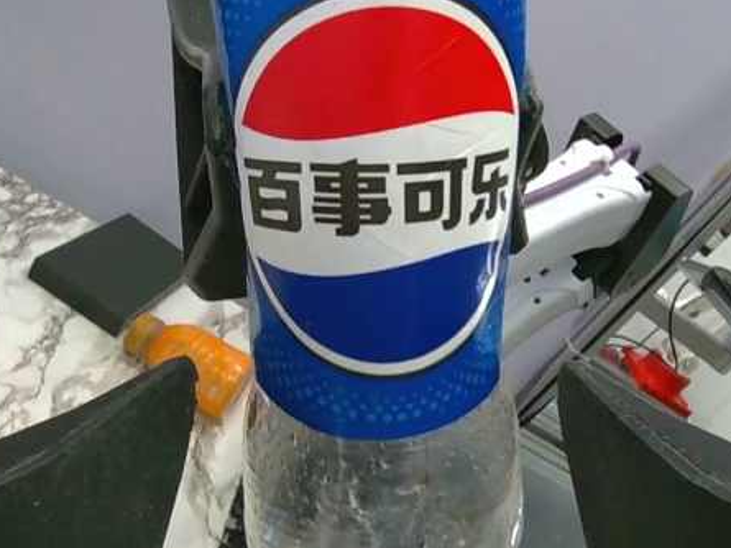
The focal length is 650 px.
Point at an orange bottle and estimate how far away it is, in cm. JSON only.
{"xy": [222, 366], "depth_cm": 58.3}
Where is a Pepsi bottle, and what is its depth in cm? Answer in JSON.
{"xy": [368, 7], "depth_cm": 8.5}
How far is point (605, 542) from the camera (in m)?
0.11
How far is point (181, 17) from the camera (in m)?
0.17
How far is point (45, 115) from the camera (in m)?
0.70
